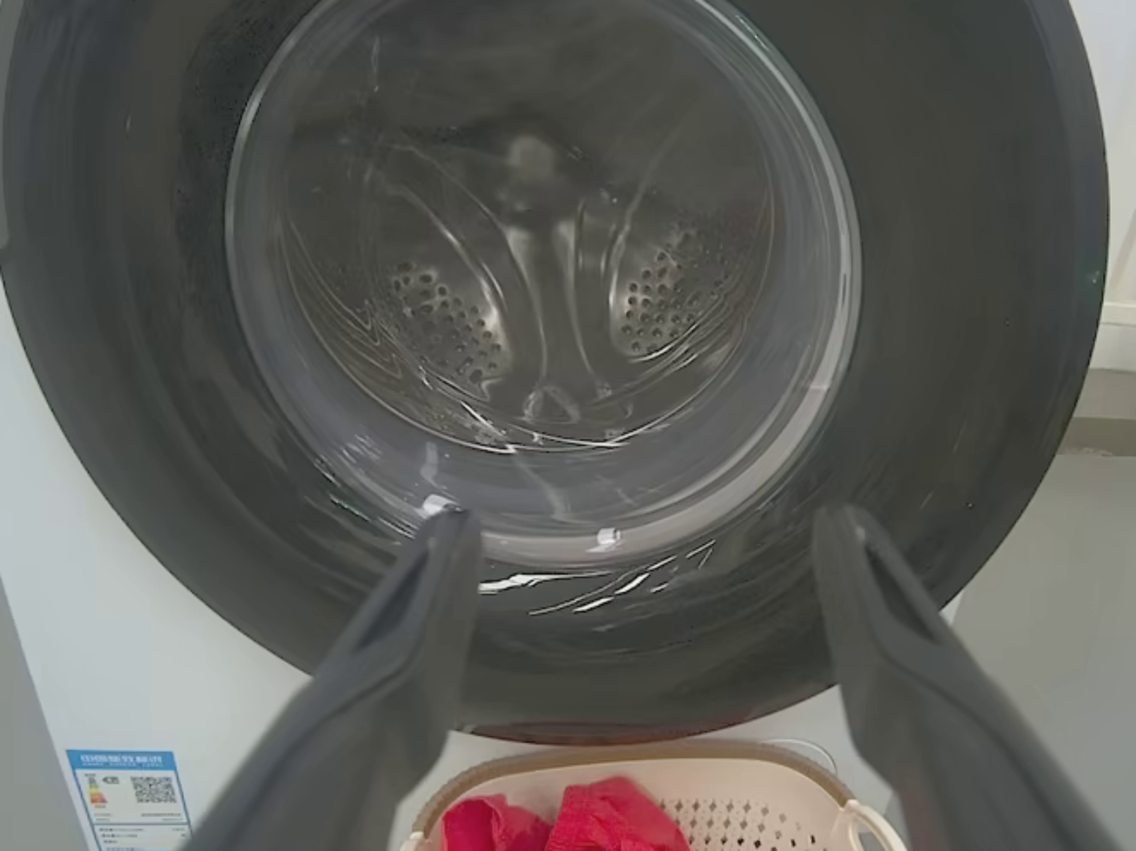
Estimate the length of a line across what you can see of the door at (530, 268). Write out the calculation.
Real size: about 46.9 cm
Opposite edges: (0, 268), (1104, 268)
Apparent size = 1104 - 0 = 1104 px
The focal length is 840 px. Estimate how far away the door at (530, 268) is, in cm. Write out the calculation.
Distance = focal length * real size / apparent size = 840 * 46.9 / 1104 = 35.7 cm
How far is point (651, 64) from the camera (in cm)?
40.2
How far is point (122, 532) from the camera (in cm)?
45.4
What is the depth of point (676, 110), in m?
0.42
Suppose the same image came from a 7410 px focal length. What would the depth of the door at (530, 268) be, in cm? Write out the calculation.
Distance = focal length * real size / apparent size = 7410 * 46.9 / 1104 = 314.8 cm
